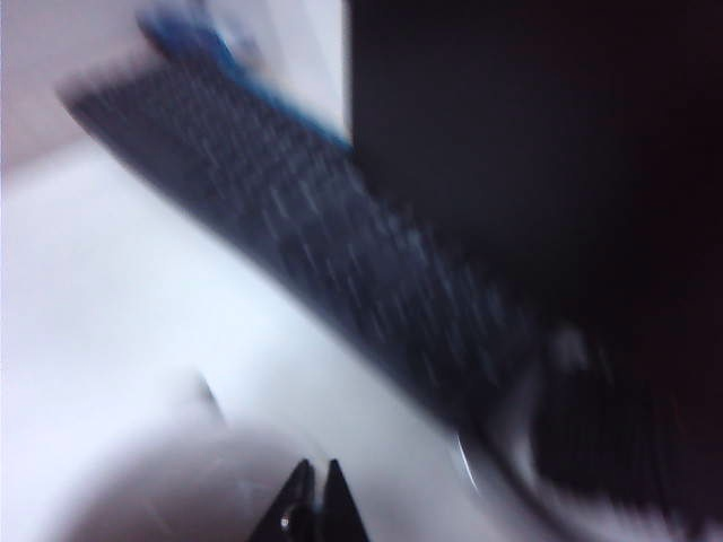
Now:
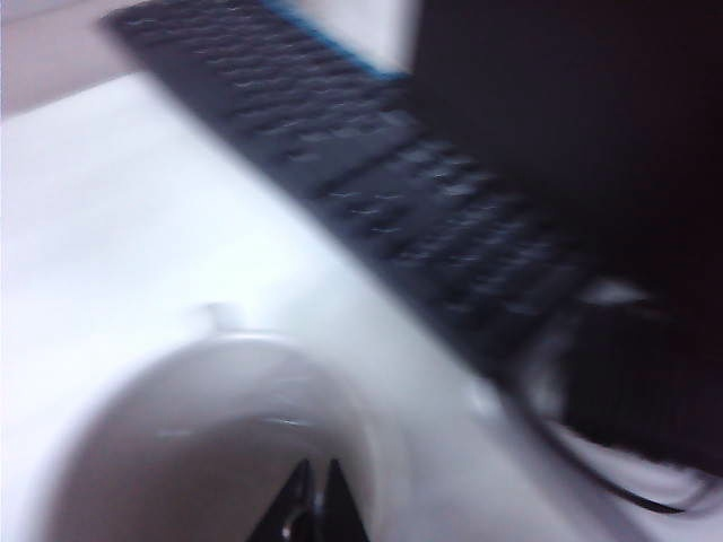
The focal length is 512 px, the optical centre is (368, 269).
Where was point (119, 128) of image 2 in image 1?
[83, 199]
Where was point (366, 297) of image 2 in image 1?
[336, 364]
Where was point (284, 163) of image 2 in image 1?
[250, 231]
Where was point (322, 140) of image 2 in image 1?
[288, 207]
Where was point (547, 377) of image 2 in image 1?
[519, 441]
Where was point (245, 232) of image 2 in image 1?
[212, 301]
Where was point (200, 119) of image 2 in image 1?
[166, 188]
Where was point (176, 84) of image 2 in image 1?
[142, 154]
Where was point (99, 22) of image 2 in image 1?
[65, 93]
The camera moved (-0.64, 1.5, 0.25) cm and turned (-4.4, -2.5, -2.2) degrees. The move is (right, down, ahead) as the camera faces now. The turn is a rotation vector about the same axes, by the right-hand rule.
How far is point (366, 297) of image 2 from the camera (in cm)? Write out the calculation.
In image 1: (336, 364)
Lens distortion: small
Corrected for the turn = (336, 364) rotated by (4.4, 2.5, 2.2) degrees = (356, 323)
Parallax in y = 323 − 297 = 26 px
Pixels from centre = 323 − 269 = 54 px
Depth = (focal length × move down − pixels from centre × move ahead) / parallax = (512 × 1.5 − 54 × 0.25) / 26 = (768 − 13.5) / 26 = 754.5 / 26 = 29.0 cm
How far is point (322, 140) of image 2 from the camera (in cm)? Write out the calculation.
In image 1: (288, 207)
Lens distortion: small
Corrected for the turn = (288, 207) rotated by (4.4, 2.5, 2.2) degrees = (313, 164)
Parallax in y = 164 − 140 = 24 px
Pixels from centre = 164 − 269 = -105 px
Depth = (focal length × move down − pixels from centre × move ahead) / parallax = (512 × 1.5 − (-105) × 0.25) / 24 = (768 − (-26.25)) / 24 = 794.25 / 24 = 33.1 cm
